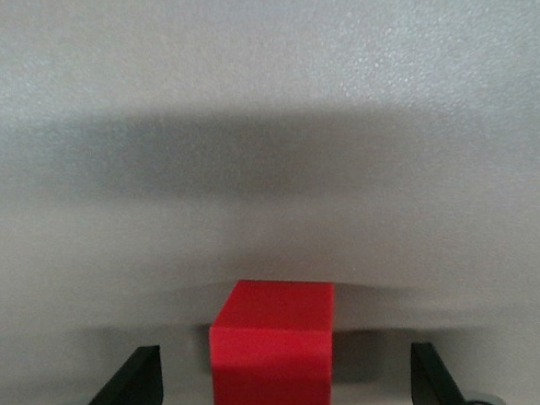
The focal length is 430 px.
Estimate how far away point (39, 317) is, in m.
0.157
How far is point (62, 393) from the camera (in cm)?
16.3
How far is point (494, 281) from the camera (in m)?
0.144
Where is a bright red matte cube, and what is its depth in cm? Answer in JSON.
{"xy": [272, 327], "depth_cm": 12.1}
